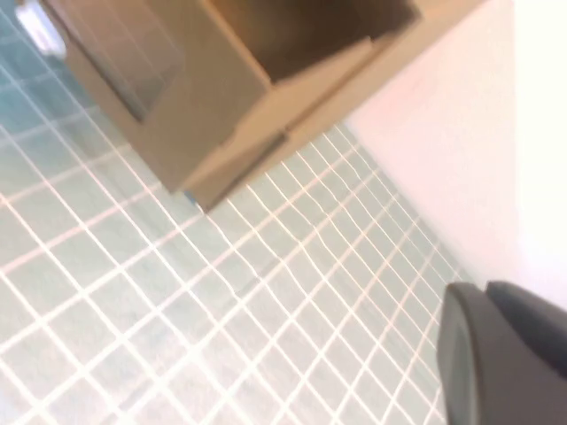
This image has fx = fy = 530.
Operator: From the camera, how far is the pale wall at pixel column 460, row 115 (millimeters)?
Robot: Maybe 709 millimeters.
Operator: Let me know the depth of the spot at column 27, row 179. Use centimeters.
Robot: The spot at column 27, row 179 sits about 44 centimeters away.
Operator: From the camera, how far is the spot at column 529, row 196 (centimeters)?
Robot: It's roughly 71 centimeters from the lens.
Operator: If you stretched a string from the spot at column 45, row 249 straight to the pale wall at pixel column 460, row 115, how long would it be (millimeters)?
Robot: 535 millimeters
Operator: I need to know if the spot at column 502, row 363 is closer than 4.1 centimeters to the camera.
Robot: No
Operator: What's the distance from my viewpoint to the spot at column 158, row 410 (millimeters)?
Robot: Close to 415 millimeters.
